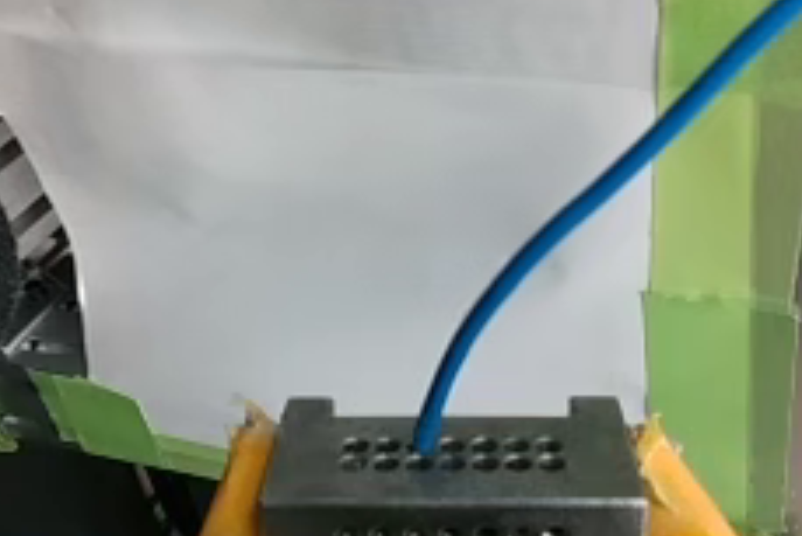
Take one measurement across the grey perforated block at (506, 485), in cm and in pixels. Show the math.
Physical size: about 3.9 cm
Opposite edges: (264, 485), (639, 485)
Size in the image = 639 - 264 = 375 px
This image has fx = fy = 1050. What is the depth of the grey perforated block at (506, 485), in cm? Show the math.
Depth = focal length * physical size / size in the image = 1050 * 3.9 / 375 = 10.9 cm
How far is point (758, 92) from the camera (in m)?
0.255
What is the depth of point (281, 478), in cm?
11.0
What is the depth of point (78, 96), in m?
0.384
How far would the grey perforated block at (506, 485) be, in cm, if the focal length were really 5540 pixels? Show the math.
Depth = focal length * physical size / size in the image = 5540 * 3.9 / 375 = 57.6 cm
